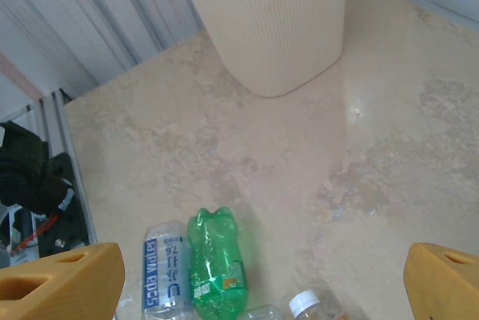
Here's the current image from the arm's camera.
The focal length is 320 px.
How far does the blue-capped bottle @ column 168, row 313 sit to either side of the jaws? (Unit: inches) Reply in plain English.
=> The horizontal offset in the image from the tool tip to the blue-capped bottle @ column 168, row 313 is 3.9 in left.
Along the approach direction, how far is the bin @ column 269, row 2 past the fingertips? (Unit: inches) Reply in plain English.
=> For the fingertips to be even with the bin, the arm must advance 15.0 in.
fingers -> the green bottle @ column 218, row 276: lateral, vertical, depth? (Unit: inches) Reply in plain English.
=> Expressed in the hand's own frame, the displacement to the green bottle @ column 218, row 276 is 1.9 in left, 8.5 in down and 7.0 in forward.
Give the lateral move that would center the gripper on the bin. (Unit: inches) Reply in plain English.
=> The lateral offset of the bin from the gripper fingertips is 0.2 in right.
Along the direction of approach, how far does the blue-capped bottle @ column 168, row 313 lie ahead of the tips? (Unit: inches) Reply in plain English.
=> To be level with the blue-capped bottle @ column 168, row 313, the gripper must still advance 6.0 in.
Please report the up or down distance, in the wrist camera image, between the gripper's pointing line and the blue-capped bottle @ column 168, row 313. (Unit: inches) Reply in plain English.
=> The end-effector-frame vertical offset from the gripper line to the blue-capped bottle @ column 168, row 313 comes out to 9.6 in down.
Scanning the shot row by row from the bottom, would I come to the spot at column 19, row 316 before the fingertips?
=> Yes.
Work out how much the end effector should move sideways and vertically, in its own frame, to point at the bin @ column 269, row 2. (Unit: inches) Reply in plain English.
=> To center the bin @ column 269, row 2 on the tool axis, the gripper moves 0.2 in right and 1.7 in up.
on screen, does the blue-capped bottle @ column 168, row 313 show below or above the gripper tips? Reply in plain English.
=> The blue-capped bottle @ column 168, row 313 appears below the gripper tips in the image.
